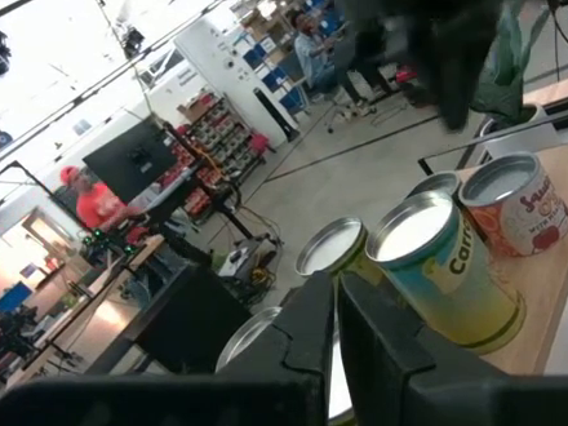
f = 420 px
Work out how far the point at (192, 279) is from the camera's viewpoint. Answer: About 2.48 m.
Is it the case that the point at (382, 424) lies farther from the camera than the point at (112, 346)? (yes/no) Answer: No.
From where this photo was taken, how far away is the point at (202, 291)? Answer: About 2.51 m.
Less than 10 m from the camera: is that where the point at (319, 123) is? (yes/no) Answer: Yes.
